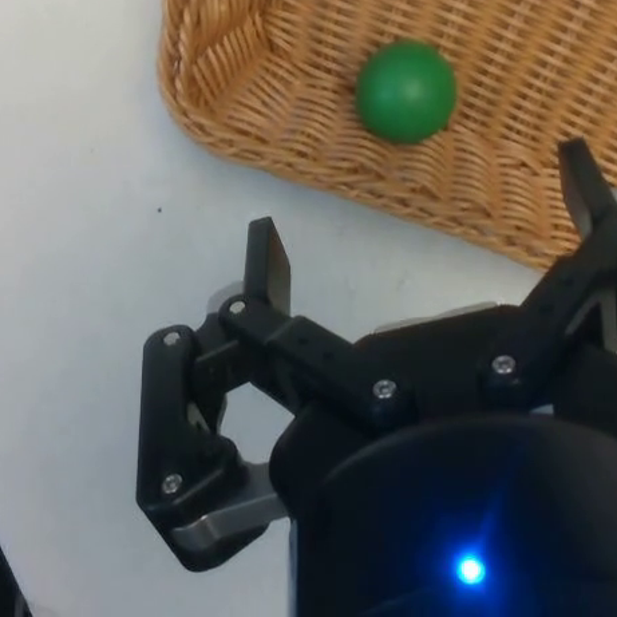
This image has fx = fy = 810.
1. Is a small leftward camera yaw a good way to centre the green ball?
No.
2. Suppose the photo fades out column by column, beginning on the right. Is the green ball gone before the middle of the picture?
Yes.
